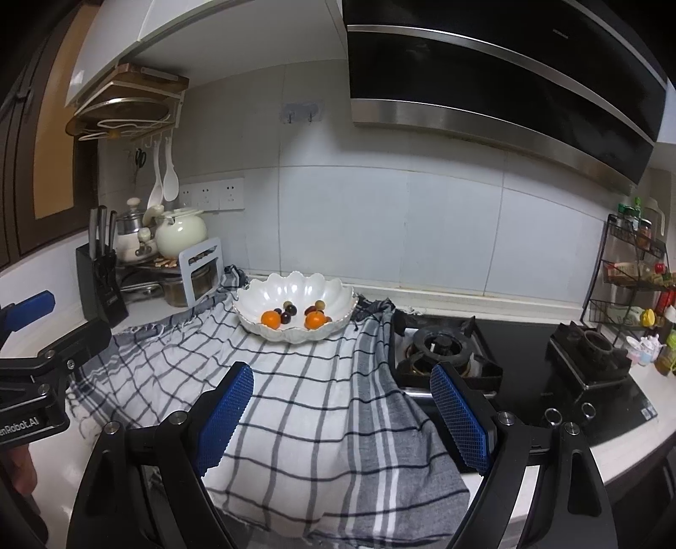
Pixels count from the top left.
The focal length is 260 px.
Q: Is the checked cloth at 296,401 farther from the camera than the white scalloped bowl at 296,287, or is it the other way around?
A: the white scalloped bowl
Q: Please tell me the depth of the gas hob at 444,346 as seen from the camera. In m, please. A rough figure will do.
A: 0.45 meters
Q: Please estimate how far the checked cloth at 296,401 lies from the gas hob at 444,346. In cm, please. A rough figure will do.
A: 28 centimeters
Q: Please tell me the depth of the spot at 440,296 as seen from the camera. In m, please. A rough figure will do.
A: 0.68 meters
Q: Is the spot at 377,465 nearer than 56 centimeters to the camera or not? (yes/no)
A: yes
